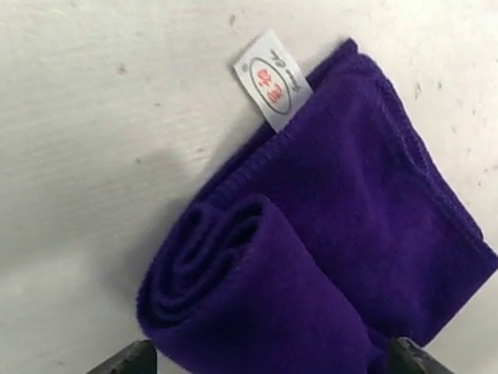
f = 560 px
fingertip approach offset of the white tag (inches): 4.4
L/R of the dark purple towel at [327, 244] w.r.t. gripper: right
hand lateral shift for the white tag (inches): left: 0.2
